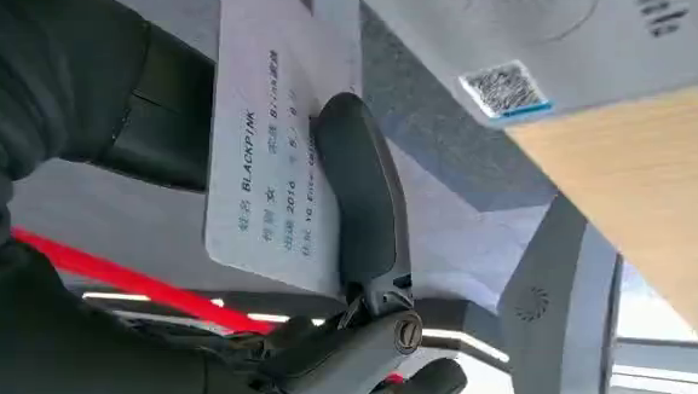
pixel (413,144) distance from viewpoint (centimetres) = 171.9
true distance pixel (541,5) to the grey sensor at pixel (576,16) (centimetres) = 0.9
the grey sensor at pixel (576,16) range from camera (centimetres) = 13.4
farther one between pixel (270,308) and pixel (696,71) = pixel (270,308)
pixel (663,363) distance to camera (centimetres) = 279.7
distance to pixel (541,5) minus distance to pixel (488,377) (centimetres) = -299.4
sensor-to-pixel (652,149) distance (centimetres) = 22.1
